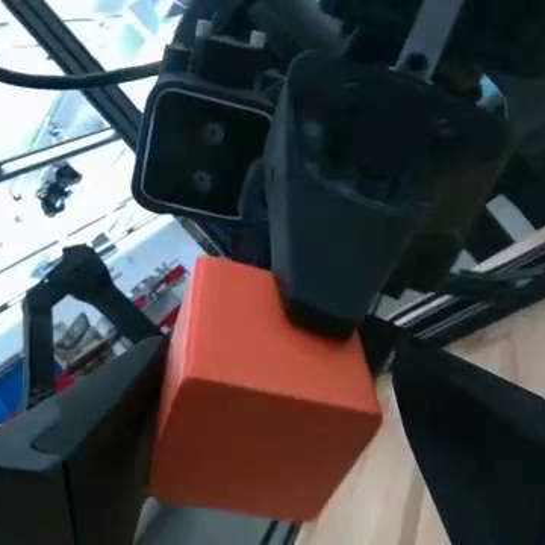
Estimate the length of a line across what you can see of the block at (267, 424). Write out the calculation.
Real span: about 3.6 cm
Edges: (254, 513), (284, 317)
Span in pixels = sqrt((284 - 254)^2 + (513 - 317)^2) = 198 px
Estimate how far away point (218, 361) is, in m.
0.07
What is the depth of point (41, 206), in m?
4.31
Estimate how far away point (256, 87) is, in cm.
17.5
